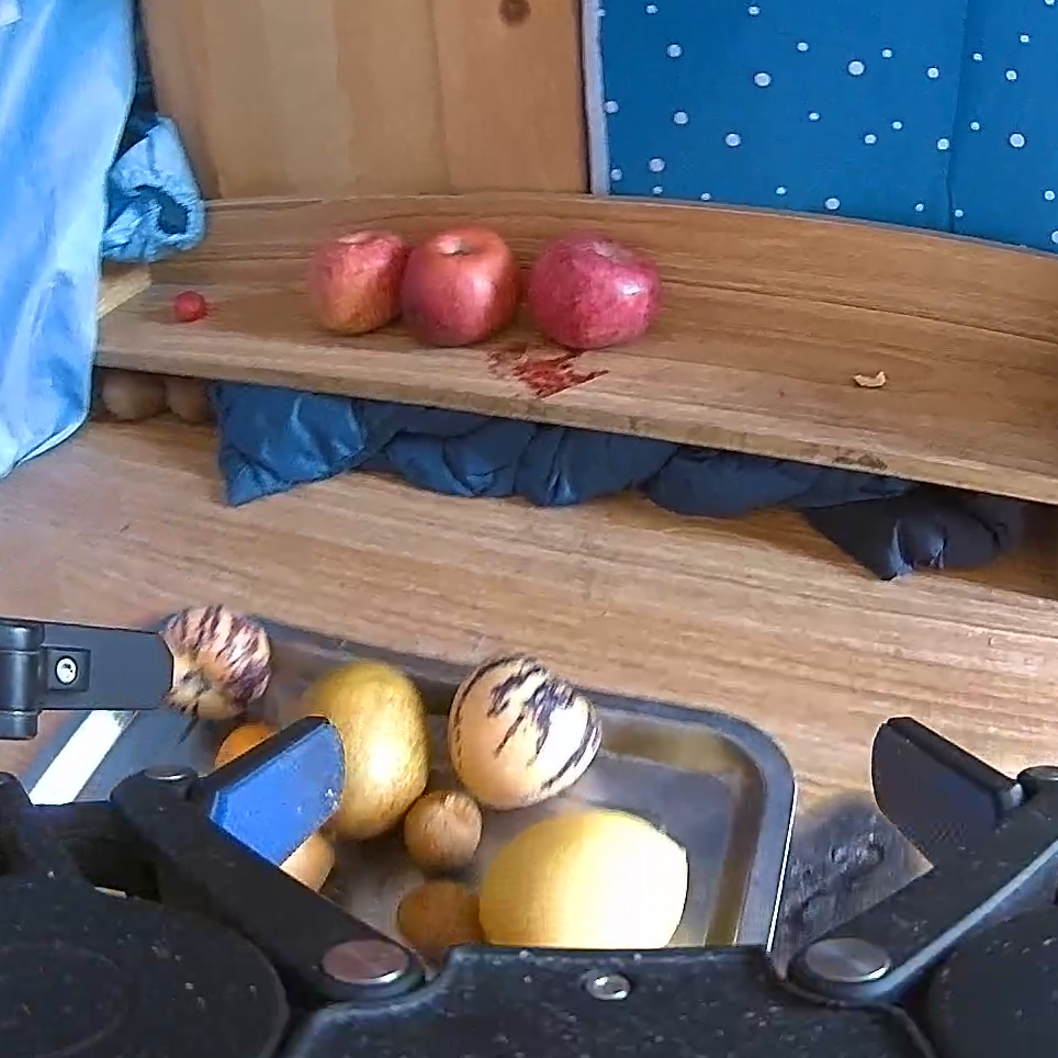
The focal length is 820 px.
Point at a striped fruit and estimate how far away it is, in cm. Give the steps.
Pixel: (521, 733)
Edges: (460, 688), (573, 783)
Size in the image = √((573 − 460)² + (783 − 688)²) = 148 px
Real size ≈ 5.2 cm
Distance from the camera = focal length × real size ÷ size in the image = 820 × 5.2 ÷ 148 = 28.8 cm
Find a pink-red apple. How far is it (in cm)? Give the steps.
Pixel: (461, 278)
Edges: (402, 286), (519, 286)
Size in the image = 519 − 402 = 117 px
Real size ≈ 6.5 cm
Distance from the camera = focal length × real size ÷ size in the image = 820 × 6.5 ÷ 117 = 45.6 cm
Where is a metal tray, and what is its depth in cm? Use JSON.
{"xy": [698, 774], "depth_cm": 30.3}
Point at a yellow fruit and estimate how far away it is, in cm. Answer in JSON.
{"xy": [588, 877], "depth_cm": 22.0}
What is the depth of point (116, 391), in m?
0.522
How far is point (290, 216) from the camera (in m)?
0.506
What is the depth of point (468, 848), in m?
0.266
